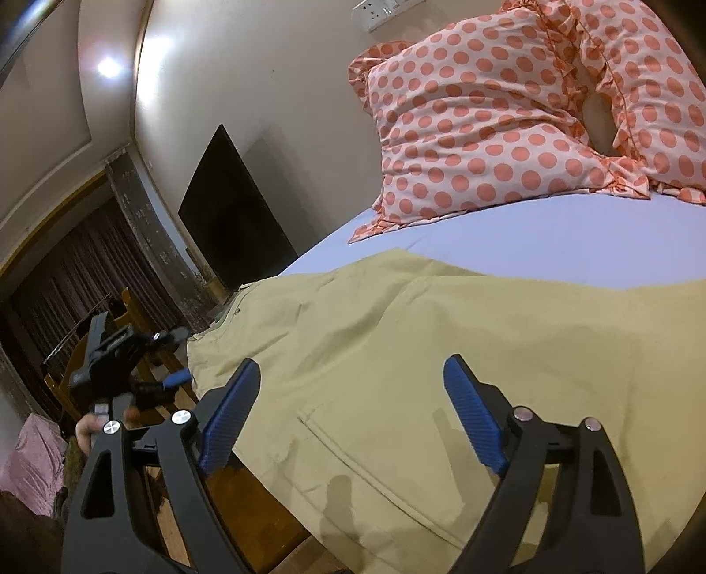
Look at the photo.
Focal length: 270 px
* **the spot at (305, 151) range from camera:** 82 cm
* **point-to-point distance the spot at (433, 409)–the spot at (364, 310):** 14 cm
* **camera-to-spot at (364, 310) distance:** 27 cm
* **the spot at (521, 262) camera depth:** 22 cm
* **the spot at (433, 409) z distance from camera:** 15 cm
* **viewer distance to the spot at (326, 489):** 13 cm
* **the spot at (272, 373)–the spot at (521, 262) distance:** 27 cm
